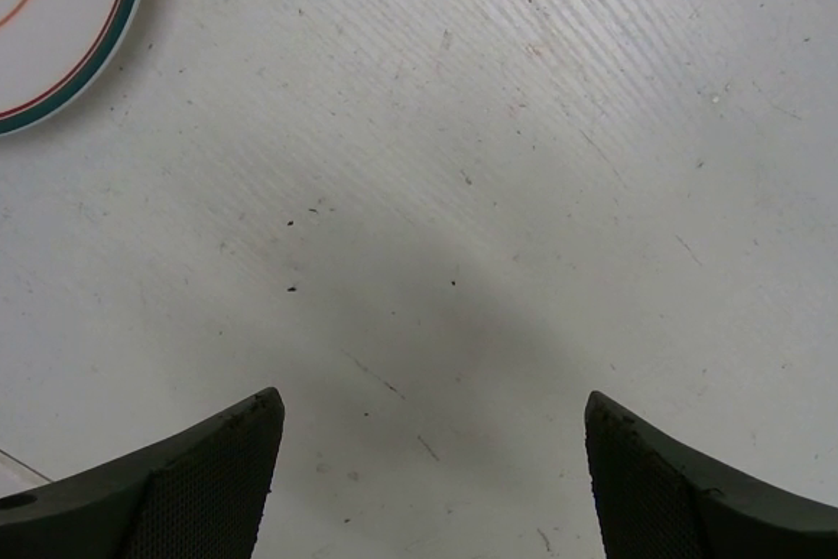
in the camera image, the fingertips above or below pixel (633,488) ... above
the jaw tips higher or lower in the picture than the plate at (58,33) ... lower
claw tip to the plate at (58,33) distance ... 19 centimetres
